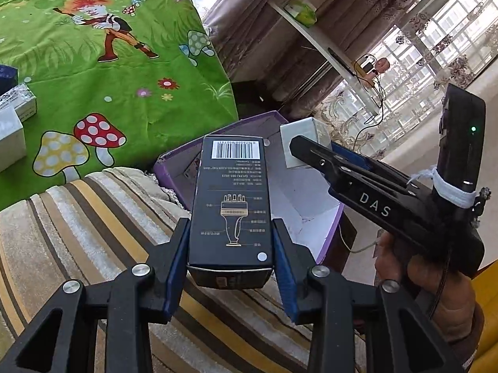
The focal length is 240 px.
The striped cushion at x=226, y=343 and the white cube at x=309, y=128 sit about 7 inches from each other.
Looking at the white cube at x=309, y=128 and the black box, the one further back is the white cube.
The depth at the striped cushion is 4 inches.
